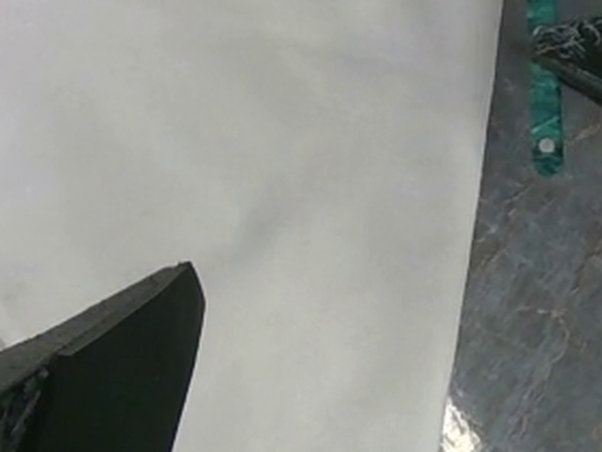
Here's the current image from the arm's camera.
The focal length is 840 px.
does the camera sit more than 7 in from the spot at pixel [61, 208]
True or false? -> true
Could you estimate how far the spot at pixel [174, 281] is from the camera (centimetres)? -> Approximately 14.1 cm.
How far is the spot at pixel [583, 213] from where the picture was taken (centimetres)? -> It's 41.1 cm away.
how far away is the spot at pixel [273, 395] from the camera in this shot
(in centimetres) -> 37.0 cm, roughly.
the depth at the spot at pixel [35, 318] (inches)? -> Its depth is about 13.9 in.
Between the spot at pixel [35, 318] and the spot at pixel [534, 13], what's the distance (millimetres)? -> Around 231 mm.
